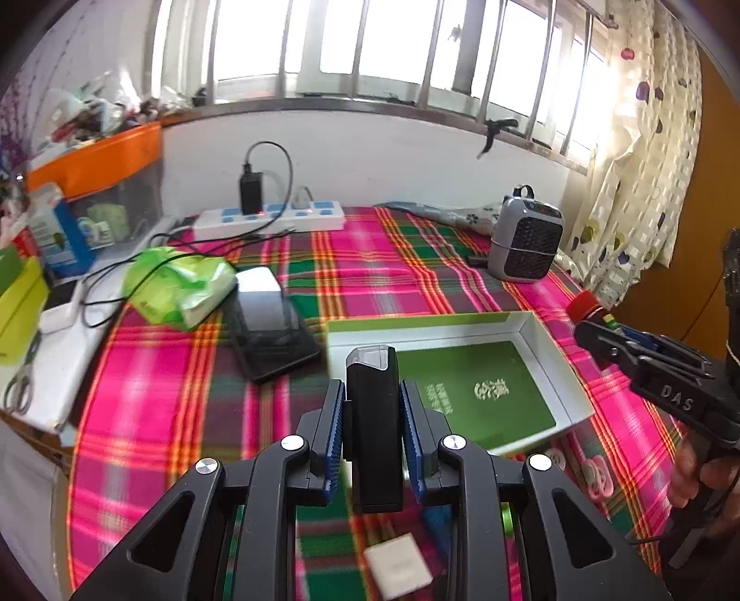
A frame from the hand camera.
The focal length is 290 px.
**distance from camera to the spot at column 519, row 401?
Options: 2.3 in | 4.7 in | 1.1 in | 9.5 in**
9.5 in

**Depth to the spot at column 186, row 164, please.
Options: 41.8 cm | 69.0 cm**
41.8 cm

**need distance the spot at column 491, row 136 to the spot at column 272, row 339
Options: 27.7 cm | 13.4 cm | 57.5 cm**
57.5 cm

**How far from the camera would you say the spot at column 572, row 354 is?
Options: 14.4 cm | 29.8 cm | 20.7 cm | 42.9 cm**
29.8 cm

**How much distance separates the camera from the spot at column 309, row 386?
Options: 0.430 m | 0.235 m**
0.235 m

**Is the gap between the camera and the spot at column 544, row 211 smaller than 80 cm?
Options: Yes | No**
Yes

